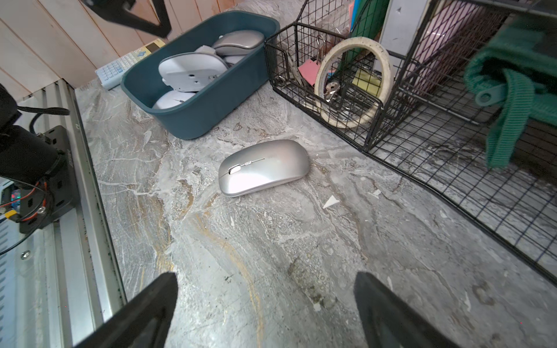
The silver mouse @ (273, 162) within 0.11 m of the fingers' ends? Return a boolean.
Answer: false
The dark teal storage box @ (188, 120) within 0.4 m of the fingers' ends? Return a boolean.
Answer: true
